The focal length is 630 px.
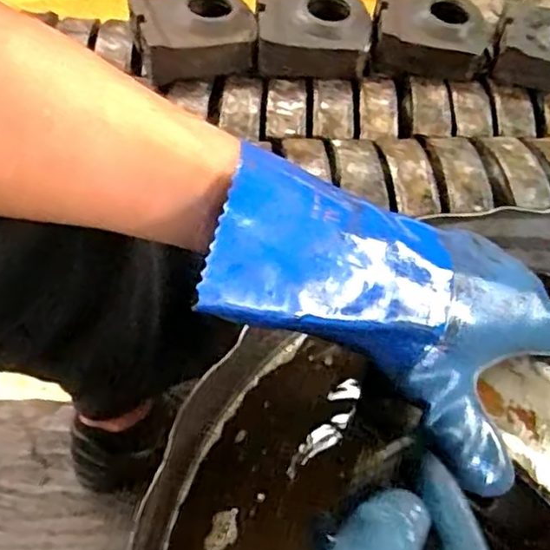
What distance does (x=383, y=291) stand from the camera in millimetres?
294

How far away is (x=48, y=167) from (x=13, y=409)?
64.4cm

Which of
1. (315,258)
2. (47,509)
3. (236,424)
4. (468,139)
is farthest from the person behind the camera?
(468,139)

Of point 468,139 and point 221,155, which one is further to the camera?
point 468,139

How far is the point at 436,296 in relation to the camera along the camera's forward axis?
0.998 feet

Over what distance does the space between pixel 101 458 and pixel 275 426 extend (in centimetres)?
31.2

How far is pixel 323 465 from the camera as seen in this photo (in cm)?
47.8

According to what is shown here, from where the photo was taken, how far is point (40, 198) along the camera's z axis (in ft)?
1.044

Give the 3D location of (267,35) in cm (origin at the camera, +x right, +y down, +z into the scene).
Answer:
(-1.2, -39.1, 101.1)

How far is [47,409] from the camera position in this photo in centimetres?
85.8

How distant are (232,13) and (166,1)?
115mm

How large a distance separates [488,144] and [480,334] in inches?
28.86

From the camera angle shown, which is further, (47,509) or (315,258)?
(47,509)

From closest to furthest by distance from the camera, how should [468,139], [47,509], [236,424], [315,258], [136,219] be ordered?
[315,258]
[136,219]
[236,424]
[47,509]
[468,139]

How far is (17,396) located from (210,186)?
0.693 metres

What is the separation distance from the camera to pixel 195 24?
1029 millimetres

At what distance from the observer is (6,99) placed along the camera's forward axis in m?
0.298

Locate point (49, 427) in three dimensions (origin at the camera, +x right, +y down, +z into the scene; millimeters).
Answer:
(-280, 188, 838)

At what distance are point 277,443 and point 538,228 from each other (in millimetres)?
292

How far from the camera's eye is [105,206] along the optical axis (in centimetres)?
31.8

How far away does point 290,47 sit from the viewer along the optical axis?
1.006 meters

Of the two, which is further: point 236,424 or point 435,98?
point 435,98

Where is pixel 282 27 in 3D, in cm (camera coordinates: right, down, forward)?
(1.2, -40.4, 100.9)
